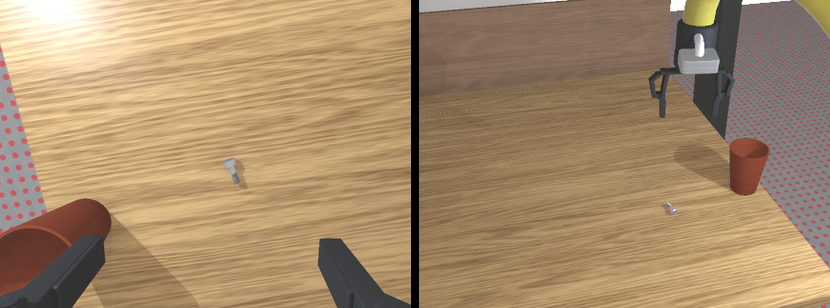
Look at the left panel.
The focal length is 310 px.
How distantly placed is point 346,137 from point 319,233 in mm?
129

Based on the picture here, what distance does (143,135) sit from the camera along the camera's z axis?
38.4cm

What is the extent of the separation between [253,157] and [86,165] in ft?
0.671

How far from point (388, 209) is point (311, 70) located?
20.3cm

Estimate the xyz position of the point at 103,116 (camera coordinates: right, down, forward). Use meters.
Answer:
(-0.121, -0.045, 0.383)

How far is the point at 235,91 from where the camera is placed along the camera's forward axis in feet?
1.209

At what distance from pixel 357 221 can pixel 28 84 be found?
43.6cm

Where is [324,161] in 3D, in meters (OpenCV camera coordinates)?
(0.149, 0.009, 0.377)

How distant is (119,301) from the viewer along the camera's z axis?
0.427 metres

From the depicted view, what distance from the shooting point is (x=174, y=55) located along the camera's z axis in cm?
36.5

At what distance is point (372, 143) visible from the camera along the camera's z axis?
37.0cm

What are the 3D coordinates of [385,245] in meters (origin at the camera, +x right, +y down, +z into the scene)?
(0.236, 0.120, 0.393)

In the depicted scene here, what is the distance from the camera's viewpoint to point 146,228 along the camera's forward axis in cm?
40.7

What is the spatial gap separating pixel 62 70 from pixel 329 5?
31.6 cm

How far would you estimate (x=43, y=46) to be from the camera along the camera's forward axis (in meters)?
0.372

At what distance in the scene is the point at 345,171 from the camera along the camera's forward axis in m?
0.378

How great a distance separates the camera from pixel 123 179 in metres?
0.396
